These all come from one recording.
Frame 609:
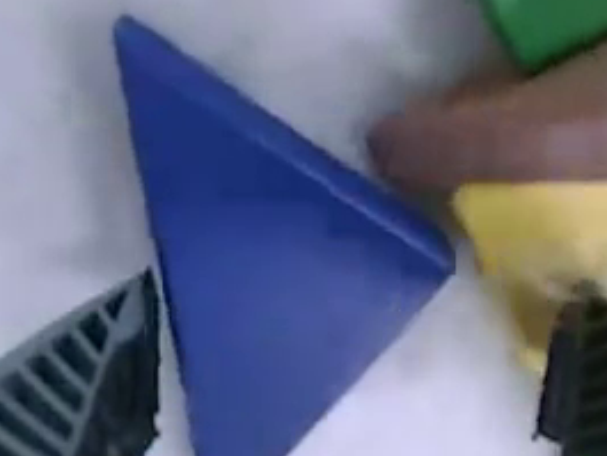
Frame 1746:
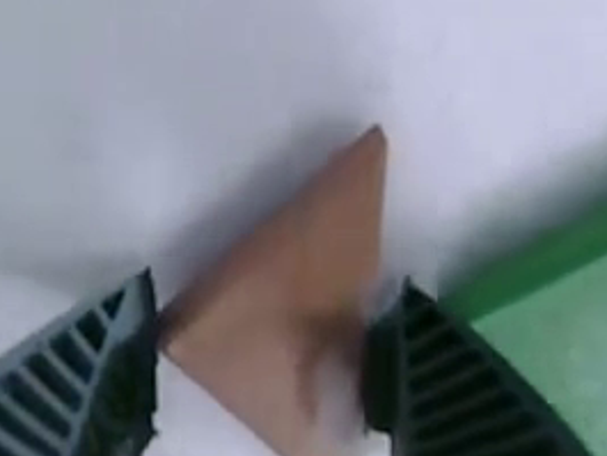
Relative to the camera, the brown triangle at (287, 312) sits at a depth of 121 mm.
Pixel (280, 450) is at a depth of 129 mm.
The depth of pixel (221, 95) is 117 mm.
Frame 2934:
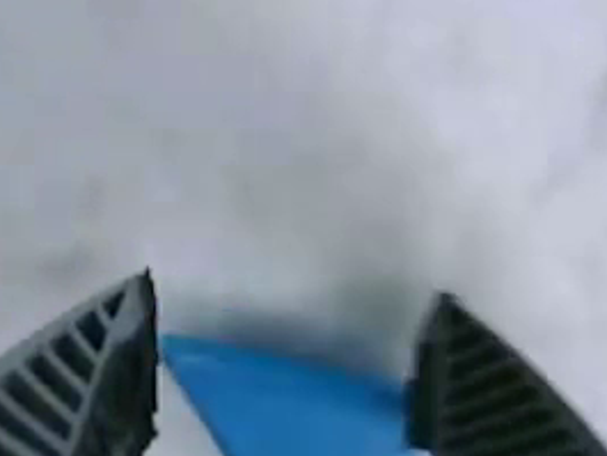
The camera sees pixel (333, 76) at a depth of 116 mm.
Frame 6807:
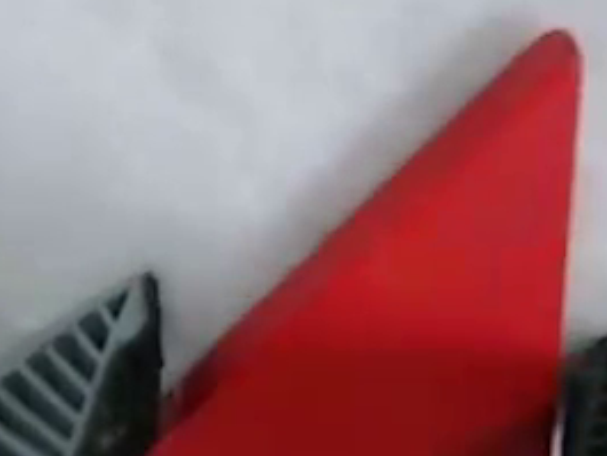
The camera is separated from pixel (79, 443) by 102 mm.
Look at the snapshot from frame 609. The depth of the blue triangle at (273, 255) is 113 mm.
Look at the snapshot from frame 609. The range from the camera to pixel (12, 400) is 102 mm.
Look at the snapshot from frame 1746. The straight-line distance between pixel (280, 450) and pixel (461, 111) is 46 mm.
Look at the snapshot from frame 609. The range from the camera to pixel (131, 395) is 114 mm.
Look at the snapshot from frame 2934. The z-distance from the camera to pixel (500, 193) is 123 mm.
